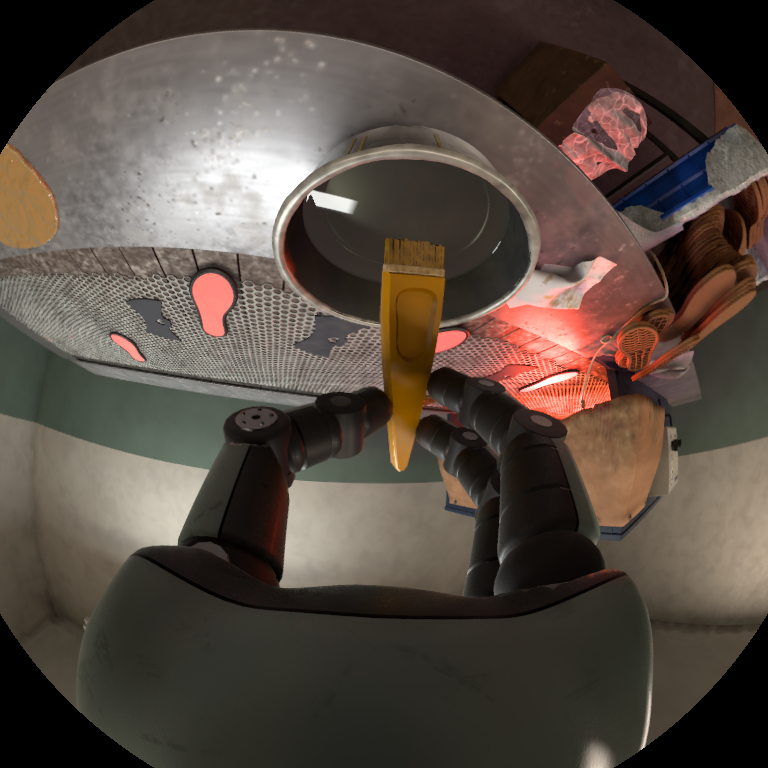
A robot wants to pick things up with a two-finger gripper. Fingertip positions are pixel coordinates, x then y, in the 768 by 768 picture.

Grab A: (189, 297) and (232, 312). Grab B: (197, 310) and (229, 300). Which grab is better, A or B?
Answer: A

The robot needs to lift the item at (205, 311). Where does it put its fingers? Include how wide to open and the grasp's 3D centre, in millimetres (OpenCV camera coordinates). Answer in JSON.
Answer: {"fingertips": [[189, 299], [235, 312]], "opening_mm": 89, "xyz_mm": [-294, -133, 383]}

